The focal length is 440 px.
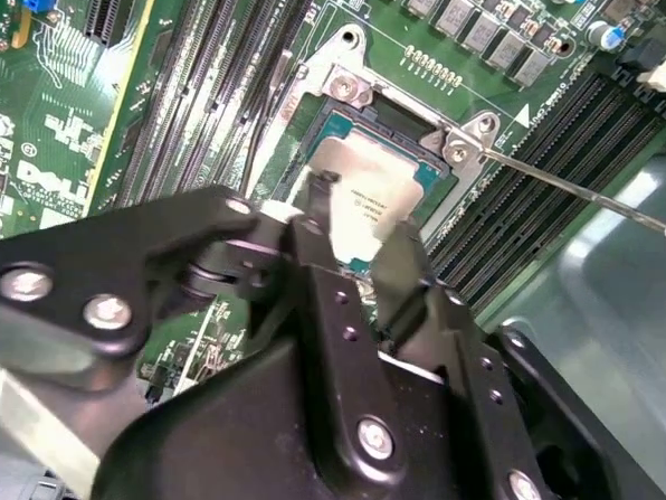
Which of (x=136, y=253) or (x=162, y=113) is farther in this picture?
(x=162, y=113)

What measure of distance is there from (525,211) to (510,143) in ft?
0.100

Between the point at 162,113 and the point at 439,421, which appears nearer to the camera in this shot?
the point at 439,421

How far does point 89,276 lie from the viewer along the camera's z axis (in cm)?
6.8

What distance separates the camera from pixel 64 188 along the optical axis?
165mm

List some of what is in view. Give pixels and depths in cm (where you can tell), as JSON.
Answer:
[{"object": "cpu", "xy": [374, 190], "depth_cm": 16.0}, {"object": "thin wire locking lever", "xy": [592, 195]}]

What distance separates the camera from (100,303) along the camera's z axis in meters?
0.065

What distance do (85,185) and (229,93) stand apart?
0.068 m

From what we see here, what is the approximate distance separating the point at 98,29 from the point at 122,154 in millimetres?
37

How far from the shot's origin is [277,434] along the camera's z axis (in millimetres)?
63

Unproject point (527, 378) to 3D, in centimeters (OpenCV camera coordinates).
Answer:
(4.7, 3.1, 10.8)

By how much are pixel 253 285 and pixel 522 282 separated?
0.134 m

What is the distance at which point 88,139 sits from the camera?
0.154 m

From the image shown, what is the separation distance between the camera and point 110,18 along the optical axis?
125 mm

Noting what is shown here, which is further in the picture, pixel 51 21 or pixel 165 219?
pixel 51 21

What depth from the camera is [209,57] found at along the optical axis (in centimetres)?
13.9

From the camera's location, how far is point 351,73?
0.142 metres

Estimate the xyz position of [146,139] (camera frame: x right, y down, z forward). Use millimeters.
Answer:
(-65, -39, 152)
